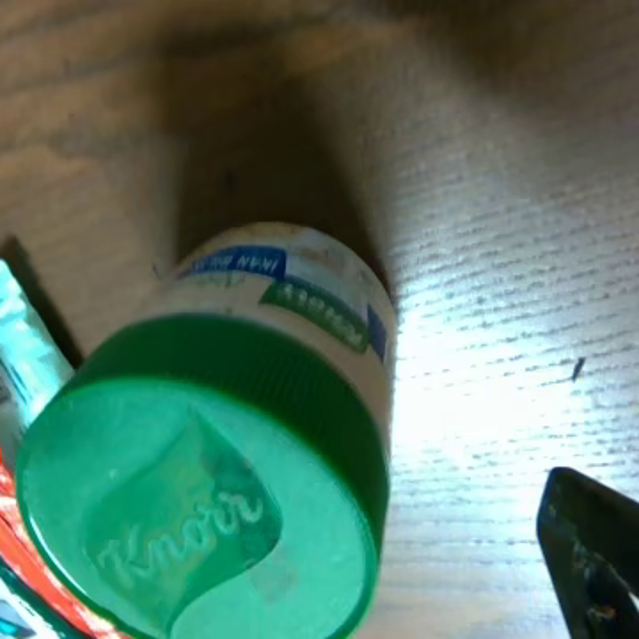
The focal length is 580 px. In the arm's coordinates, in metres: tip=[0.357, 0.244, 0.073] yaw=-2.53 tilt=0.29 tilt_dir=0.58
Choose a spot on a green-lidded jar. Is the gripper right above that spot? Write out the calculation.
Green-lidded jar: pixel (205, 453)
Going straight down, the gripper lands at: (236, 528)
Offset right in the picture ≈ -0.005 m
Offset up in the picture ≈ 0.015 m
Picture right, in the arm's axes = (cos(yaw), sin(yaw)) = (cos(-2.53), sin(-2.53)) = (-0.819, -0.574)
Picture up, in the arm's axes = (-sin(yaw), cos(yaw)) = (0.574, -0.819)
Move = offset right × picture right + offset up × picture up = -0.005 × (-0.819, -0.574) + 0.015 × (0.574, -0.819) = (0.013, -0.009) m
Goal = tip + move = (0.357, 0.244) + (0.013, -0.009) = (0.370, 0.235) m
Length of the move = √(0.013² + (-0.009)²) = 0.016 m
Lined up (within 0.02 m)? 0.016 < 0.02, so yes
